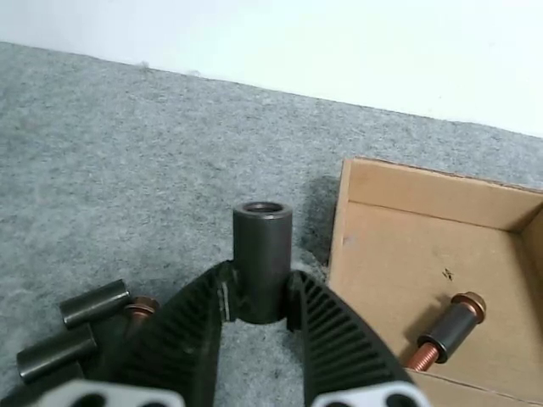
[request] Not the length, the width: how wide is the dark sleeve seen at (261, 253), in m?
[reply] about 0.018 meters
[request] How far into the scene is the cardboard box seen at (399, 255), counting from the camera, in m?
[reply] about 0.273 meters
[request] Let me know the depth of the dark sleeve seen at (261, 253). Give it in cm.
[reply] about 11.9 centimeters
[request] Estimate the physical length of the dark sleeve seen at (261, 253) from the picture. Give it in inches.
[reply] about 1.6 inches
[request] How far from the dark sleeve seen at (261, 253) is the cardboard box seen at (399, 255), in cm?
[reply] about 18.0 centimeters
